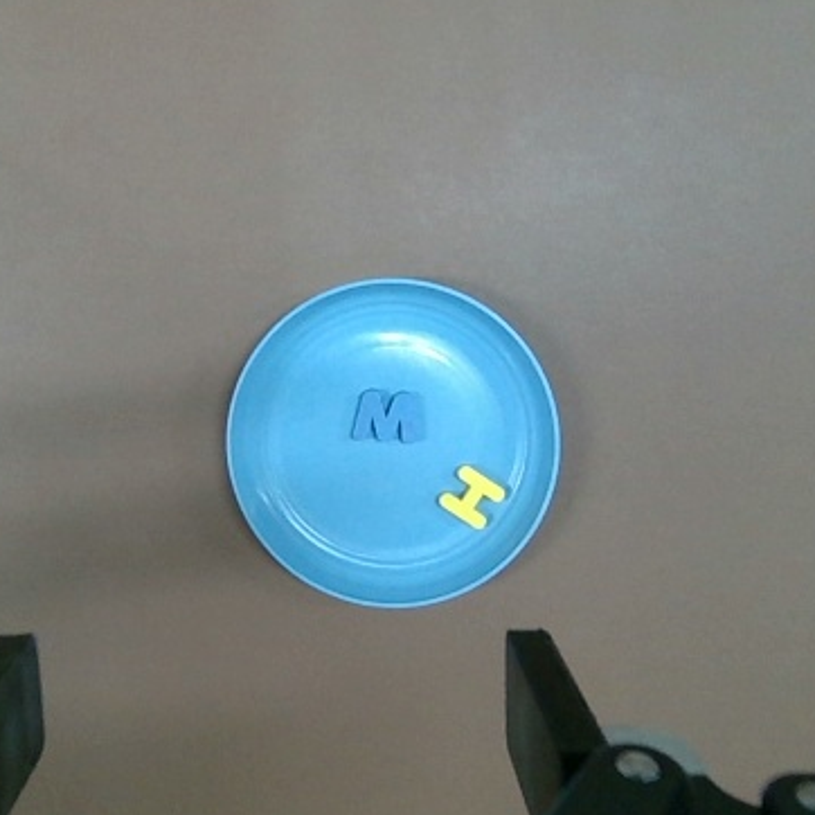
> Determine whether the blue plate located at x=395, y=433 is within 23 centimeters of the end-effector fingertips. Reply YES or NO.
NO
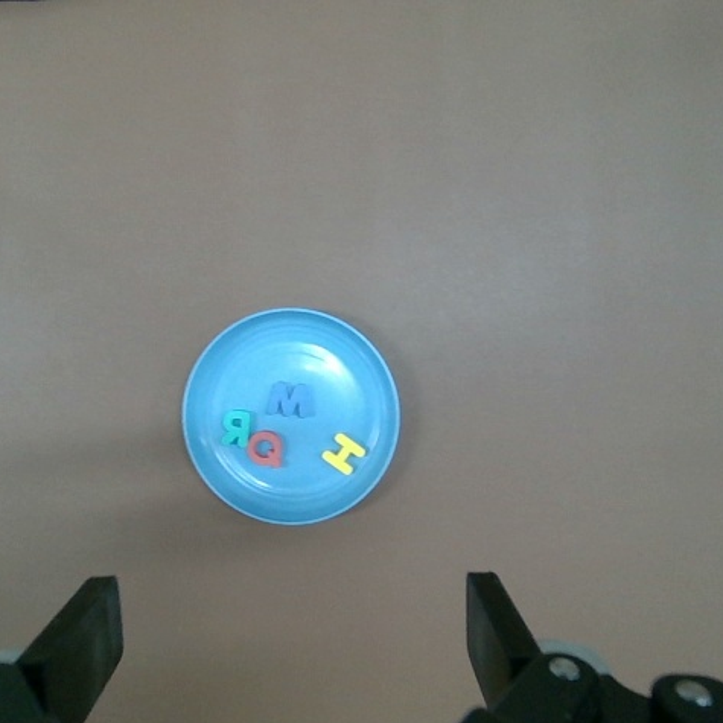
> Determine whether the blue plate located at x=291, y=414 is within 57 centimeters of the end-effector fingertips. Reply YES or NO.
YES
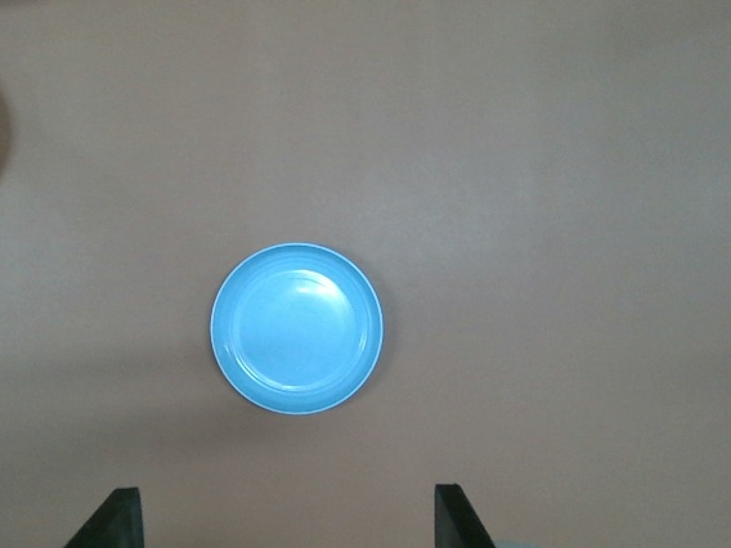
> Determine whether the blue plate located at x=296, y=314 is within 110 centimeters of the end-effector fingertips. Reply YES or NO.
YES
